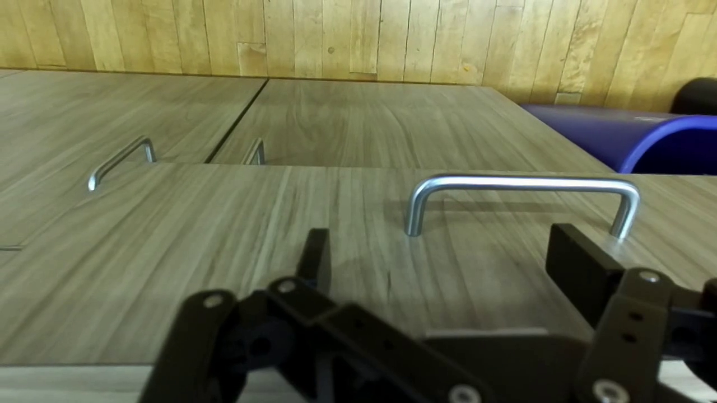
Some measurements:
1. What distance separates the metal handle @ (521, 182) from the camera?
The depth is 20.0 centimetres.
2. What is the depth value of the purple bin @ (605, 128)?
It's 55.7 centimetres away.
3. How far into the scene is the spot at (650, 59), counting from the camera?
It's 92.7 centimetres away.
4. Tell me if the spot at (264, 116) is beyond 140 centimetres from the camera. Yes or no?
no
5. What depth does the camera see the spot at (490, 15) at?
Looks like 86.3 centimetres.
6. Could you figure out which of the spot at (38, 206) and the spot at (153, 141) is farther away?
The spot at (153, 141), I'd say.
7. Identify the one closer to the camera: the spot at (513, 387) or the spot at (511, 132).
The spot at (513, 387) is closest.
